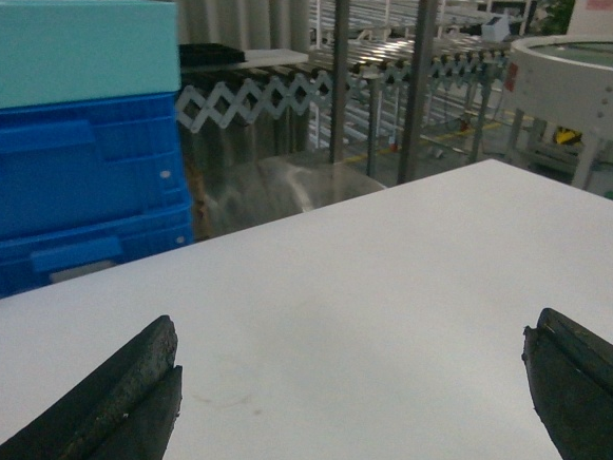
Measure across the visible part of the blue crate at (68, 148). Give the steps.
Actual size ~ 15.8 cm
Endpoints: (62, 103), (80, 224)
Size in the image = sqrt((80 - 62)**2 + (224 - 103)**2) = 122 px
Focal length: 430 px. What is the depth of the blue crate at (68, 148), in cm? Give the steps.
Depth = focal length * actual size / size in the image = 430 * 15.8 / 122 = 55.7 cm
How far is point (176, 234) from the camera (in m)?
0.635
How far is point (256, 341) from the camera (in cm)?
45.9
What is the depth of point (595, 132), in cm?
145.4
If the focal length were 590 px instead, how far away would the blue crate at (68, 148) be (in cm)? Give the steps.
Depth = focal length * actual size / size in the image = 590 * 15.8 / 122 = 76.4 cm
